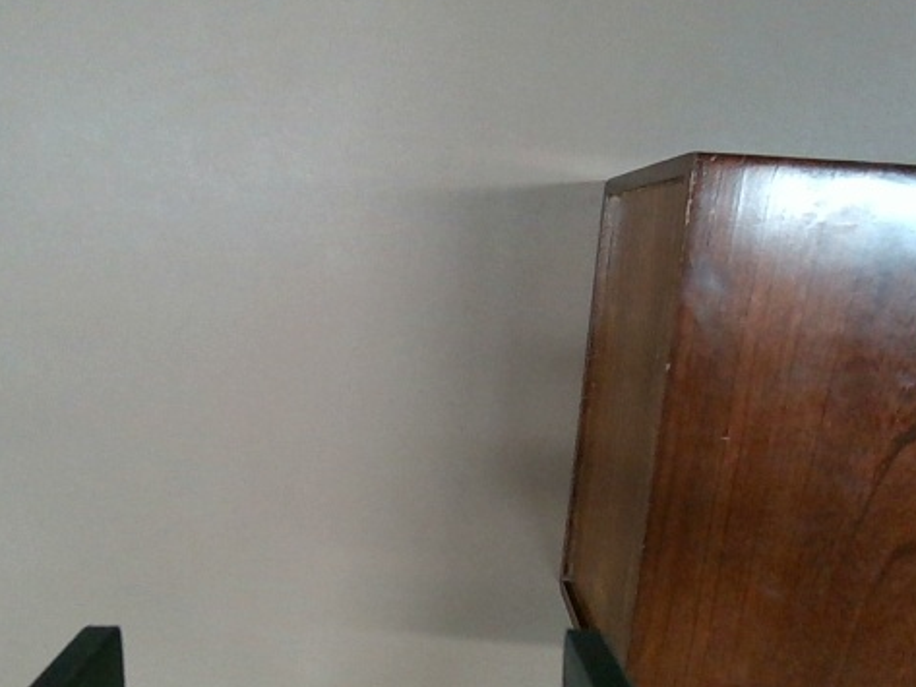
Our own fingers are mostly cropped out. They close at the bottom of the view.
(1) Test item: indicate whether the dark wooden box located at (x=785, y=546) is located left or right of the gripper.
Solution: right
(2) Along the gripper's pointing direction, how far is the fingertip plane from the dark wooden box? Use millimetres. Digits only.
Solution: 255
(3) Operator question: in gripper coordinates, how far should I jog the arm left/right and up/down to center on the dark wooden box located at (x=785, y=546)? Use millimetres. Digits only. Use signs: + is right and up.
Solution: [234, -52]
